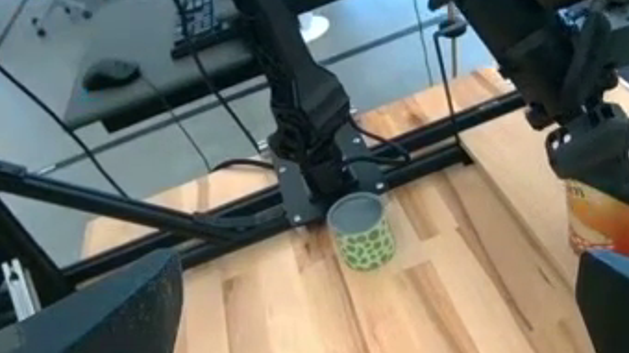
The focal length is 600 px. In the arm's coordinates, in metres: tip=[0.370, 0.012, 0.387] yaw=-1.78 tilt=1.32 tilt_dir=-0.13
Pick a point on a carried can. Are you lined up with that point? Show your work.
Carried can: at (602, 219)
Going straight down, the gripper lands: below the picture
Offset right in the picture ≈ 0.130 m
Offset up in the picture ≈ 0.290 m
Picture right, in the arm's axes = (cos(yaw), sin(yaw)) = (cos(-1.78), sin(-1.78)) = (-0.208, -0.978)
Picture up, in the arm's axes = (-sin(yaw), cos(yaw)) = (0.978, -0.208)
Move = offset right × picture right + offset up × picture up = 0.130 × (-0.208, -0.978) + 0.290 × (0.978, -0.208) = (0.257, -0.187) m
Goal = tip + move = (0.370, 0.012) + (0.257, -0.187) = (0.627, -0.175) m
Length of the move = √(0.257² + (-0.187)²) = 0.318 m
Lined up (within 0.02 m)? 0.318 ≥ 0.02, so no
